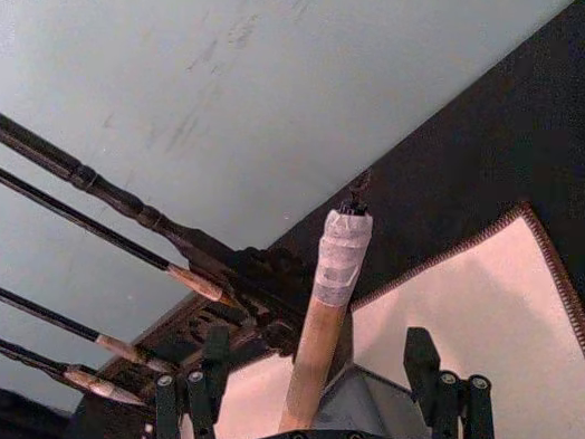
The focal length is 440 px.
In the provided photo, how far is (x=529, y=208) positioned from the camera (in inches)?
9.24

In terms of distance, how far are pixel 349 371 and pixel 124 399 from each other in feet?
0.903

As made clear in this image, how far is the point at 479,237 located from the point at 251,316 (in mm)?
144

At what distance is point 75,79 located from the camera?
39.3 centimetres

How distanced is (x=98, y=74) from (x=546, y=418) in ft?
1.327

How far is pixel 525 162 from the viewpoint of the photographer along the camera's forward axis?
0.264 metres

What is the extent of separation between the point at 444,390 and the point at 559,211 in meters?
0.142

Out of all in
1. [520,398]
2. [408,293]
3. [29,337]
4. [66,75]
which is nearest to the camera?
[520,398]

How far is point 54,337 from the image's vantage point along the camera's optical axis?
765 millimetres

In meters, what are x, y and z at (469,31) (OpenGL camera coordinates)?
(0.136, 0.144, -0.328)

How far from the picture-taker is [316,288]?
5.95 inches

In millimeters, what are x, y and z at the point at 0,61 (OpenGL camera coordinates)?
(-261, 141, -387)

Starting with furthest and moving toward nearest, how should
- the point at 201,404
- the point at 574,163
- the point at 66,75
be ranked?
the point at 66,75 > the point at 574,163 > the point at 201,404

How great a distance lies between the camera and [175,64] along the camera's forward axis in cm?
37.2

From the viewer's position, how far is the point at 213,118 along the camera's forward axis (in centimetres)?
40.9

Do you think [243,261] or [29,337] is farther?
[29,337]

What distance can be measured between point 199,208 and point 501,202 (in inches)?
12.94

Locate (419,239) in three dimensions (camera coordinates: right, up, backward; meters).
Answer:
(0.089, -0.014, -0.310)

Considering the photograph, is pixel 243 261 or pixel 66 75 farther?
pixel 66 75

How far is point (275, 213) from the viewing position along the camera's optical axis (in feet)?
1.607

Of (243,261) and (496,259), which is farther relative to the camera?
(243,261)

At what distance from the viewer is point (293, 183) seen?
1.495 ft

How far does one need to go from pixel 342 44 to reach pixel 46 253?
475 mm
